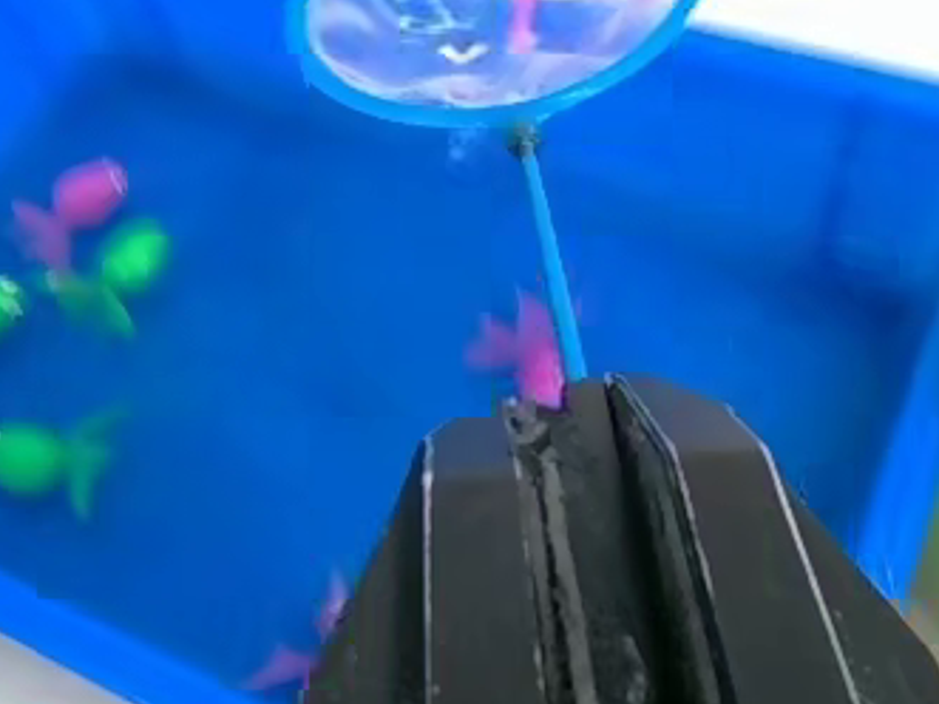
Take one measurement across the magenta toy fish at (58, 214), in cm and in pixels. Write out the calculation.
Physical span: about 3.7 cm
Opposite edges: (26, 254), (103, 160)
Span in the image = sqrt((103 - 26)^2 + (254 - 160)^2) = 122 px
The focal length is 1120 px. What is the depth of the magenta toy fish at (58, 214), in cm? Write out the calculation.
Distance from the camera = focal length * physical span / span in the image = 1120 * 3.7 / 122 = 34.0 cm
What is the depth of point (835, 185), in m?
0.275
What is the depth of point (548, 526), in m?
0.072
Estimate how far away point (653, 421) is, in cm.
7.7
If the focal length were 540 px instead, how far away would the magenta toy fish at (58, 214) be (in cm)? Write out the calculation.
Distance from the camera = focal length * physical span / span in the image = 540 * 3.7 / 122 = 16.4 cm
